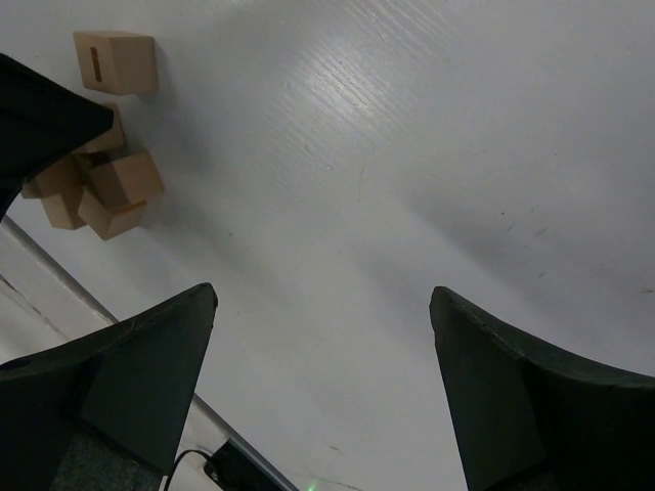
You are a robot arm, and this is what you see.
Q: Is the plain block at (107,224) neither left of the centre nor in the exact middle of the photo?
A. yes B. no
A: B.
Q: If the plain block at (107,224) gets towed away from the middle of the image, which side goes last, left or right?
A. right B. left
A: A.
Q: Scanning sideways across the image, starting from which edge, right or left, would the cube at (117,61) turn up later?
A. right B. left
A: A.
